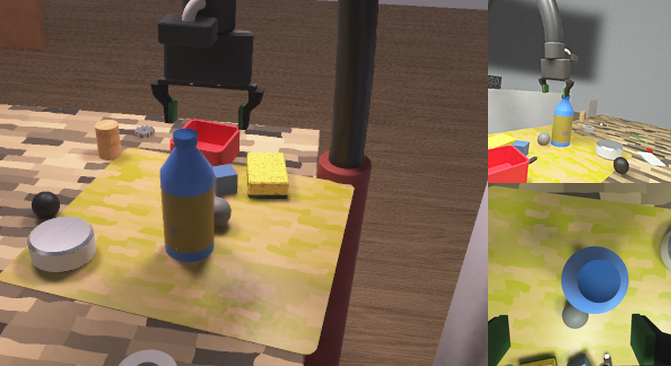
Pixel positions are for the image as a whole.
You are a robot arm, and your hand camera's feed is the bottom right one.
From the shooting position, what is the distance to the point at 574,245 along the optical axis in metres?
0.29

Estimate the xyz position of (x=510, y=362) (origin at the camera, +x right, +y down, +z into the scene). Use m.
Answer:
(-0.117, 0.150, 0.292)

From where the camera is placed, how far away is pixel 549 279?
291 millimetres

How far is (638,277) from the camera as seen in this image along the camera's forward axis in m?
0.28

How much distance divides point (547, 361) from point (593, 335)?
85 millimetres

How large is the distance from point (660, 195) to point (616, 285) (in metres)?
0.26

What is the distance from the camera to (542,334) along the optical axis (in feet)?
0.95

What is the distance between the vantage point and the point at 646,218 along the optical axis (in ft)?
0.94

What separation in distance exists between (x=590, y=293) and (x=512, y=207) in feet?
0.84

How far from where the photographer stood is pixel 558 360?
0.946 feet

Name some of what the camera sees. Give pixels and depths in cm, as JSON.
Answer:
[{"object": "bottle", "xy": [594, 279], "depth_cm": 11.4}, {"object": "plug", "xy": [608, 359], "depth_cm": 27.7}, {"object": "ball", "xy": [574, 317], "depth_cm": 24.6}]

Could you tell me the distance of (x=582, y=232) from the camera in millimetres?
290

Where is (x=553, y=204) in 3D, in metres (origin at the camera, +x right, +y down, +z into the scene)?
(-0.045, -0.123, 0.293)

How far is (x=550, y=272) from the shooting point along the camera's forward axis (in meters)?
0.29

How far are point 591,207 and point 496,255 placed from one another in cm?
18.5
